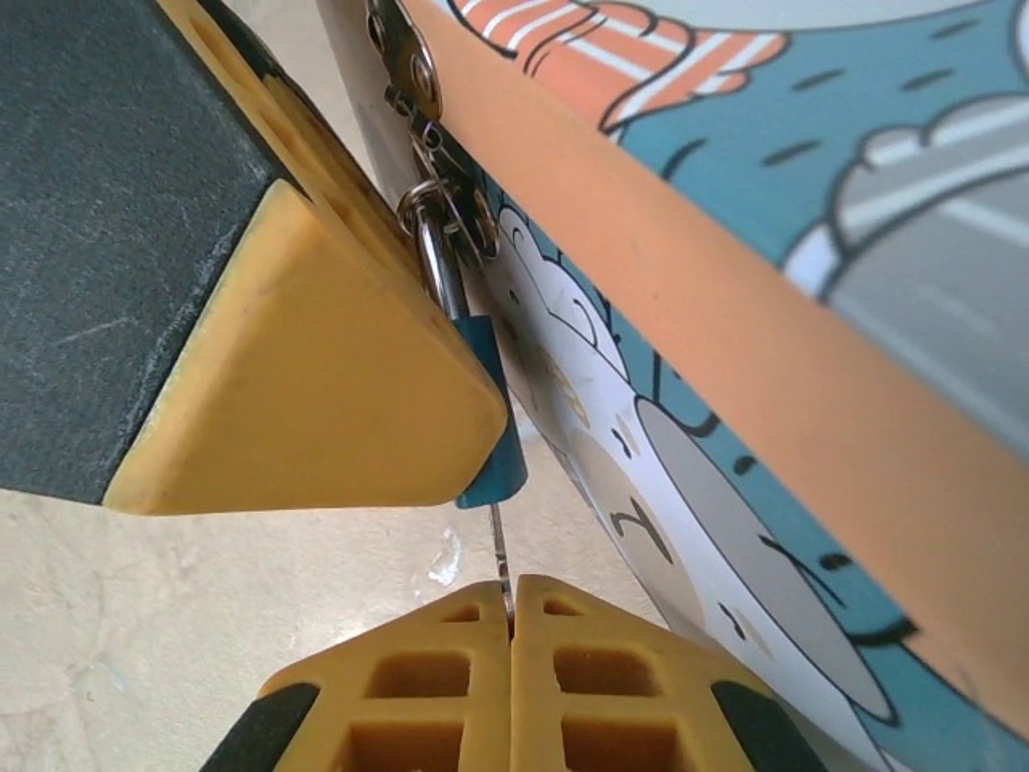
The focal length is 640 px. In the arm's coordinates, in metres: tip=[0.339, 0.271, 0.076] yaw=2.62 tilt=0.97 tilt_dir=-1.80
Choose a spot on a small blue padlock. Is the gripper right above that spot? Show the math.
Small blue padlock: pixel (494, 459)
Going straight down, the gripper lands at: (624, 637)
Offset right in the picture ~ 0.005 m (measured parallel to the ground, though from here the point appears left of the landing spot)
Offset up in the picture ~ 0.018 m
Picture right, in the arm's axes = (cos(yaw), sin(yaw)) = (cos(2.62), sin(2.62)) = (-0.867, 0.498)
Picture up, in the arm's axes = (-sin(yaw), cos(yaw)) = (-0.498, -0.867)
Move = offset right * picture right + offset up * picture up = 0.005 * (-0.867, 0.498) + 0.018 * (-0.498, -0.867) = (-0.013, -0.013) m
New position = tip + move = (0.339, 0.271) + (-0.013, -0.013) = (0.326, 0.258) m
Distance to move = sqrt((-0.013)**2 + (-0.013)**2) = 0.018 m
Lined up (within 0.02 m)? 0.018 < 0.02, so yes
